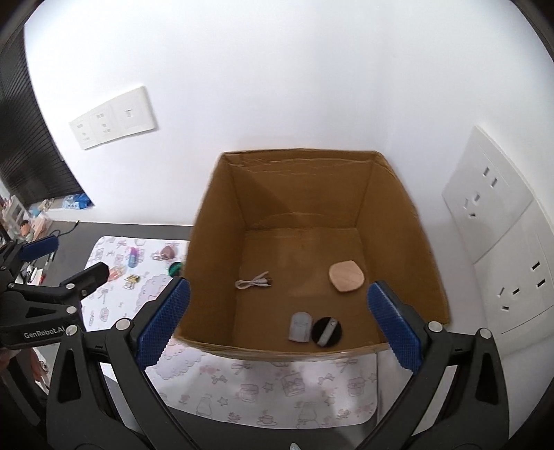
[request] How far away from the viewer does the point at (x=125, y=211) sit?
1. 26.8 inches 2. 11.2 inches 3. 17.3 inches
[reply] 3
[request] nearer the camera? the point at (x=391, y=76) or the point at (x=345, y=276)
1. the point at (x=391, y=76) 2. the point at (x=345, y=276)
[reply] 1
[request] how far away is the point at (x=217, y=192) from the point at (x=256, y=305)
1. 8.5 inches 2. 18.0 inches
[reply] 1
